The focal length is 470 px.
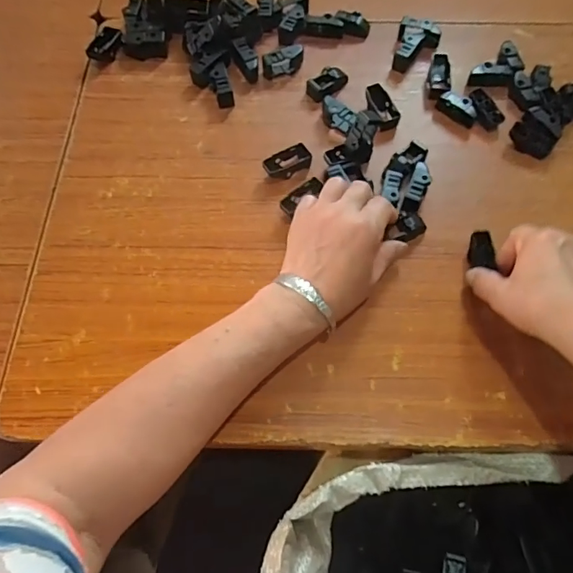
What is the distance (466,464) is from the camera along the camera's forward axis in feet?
1.24

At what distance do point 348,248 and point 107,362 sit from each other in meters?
0.23

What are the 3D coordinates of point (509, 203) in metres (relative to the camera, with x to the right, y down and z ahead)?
(0.227, -0.084, 0.475)

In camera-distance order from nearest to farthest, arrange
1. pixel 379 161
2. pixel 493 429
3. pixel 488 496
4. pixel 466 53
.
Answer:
pixel 493 429 < pixel 488 496 < pixel 379 161 < pixel 466 53

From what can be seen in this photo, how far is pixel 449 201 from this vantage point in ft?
1.57

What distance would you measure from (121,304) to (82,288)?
0.04 metres

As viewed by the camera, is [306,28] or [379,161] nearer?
[379,161]

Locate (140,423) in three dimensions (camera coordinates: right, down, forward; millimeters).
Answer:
(-92, 86, 293)

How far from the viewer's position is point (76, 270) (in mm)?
446

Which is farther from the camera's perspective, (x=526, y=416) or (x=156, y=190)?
(x=156, y=190)

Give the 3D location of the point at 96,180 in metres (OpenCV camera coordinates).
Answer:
(-0.194, -0.108, 0.490)

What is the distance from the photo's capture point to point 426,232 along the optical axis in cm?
46.3

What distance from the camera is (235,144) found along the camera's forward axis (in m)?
0.51

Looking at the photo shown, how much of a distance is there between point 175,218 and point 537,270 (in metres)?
0.33

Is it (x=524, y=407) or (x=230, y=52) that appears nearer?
(x=524, y=407)

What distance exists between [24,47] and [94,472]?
1.720 ft

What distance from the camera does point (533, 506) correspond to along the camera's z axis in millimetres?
428

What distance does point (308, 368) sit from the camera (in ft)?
1.32

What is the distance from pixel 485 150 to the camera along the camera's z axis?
0.50m

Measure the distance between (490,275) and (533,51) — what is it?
332 millimetres

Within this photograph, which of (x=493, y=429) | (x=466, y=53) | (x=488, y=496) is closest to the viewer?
(x=493, y=429)

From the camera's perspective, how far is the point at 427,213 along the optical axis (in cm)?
47.4

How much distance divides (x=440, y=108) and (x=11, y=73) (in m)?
0.48
